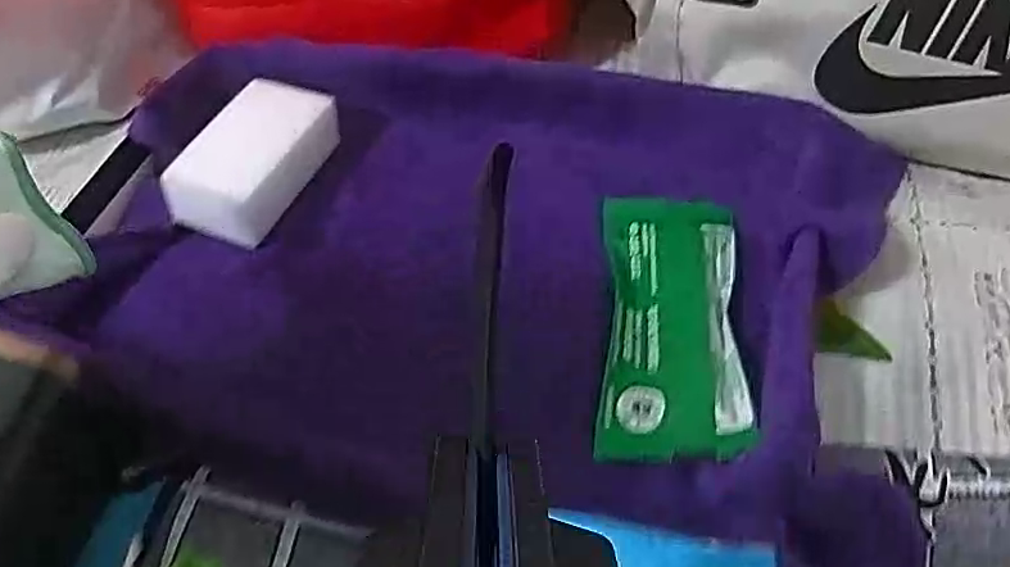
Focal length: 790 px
Which horizontal direction does the white sponge block seen at (252, 158) take toward the green wipes packet in this image, right or left?

Right

Image-space vertical direction of the white sponge block seen at (252, 158) relative to the green wipes packet: up or down?

Up

